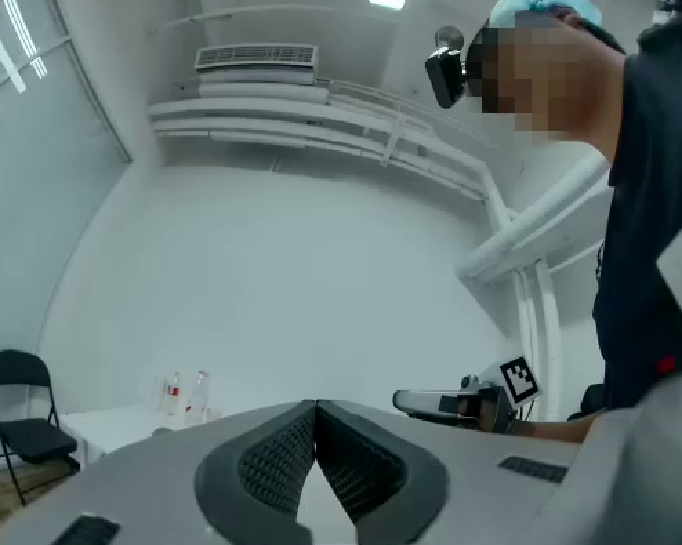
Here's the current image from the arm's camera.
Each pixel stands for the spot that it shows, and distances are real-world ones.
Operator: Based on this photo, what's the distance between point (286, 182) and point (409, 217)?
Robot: 110.7 cm
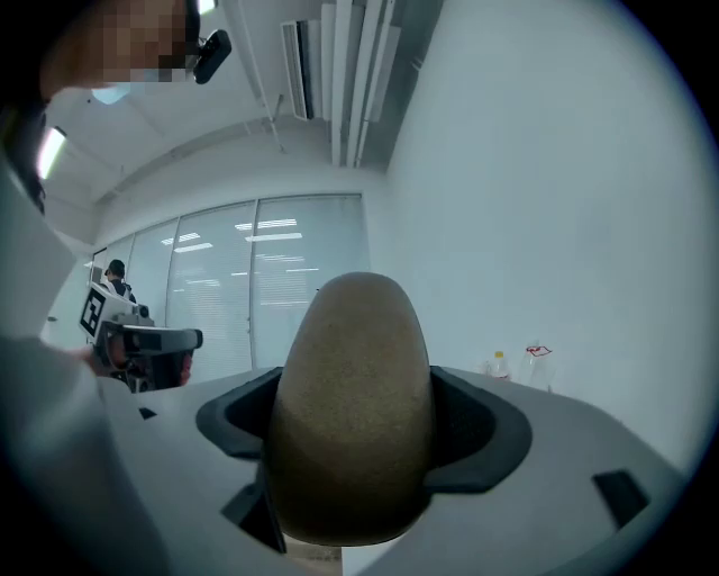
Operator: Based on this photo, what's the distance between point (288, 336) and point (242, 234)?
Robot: 112.8 cm
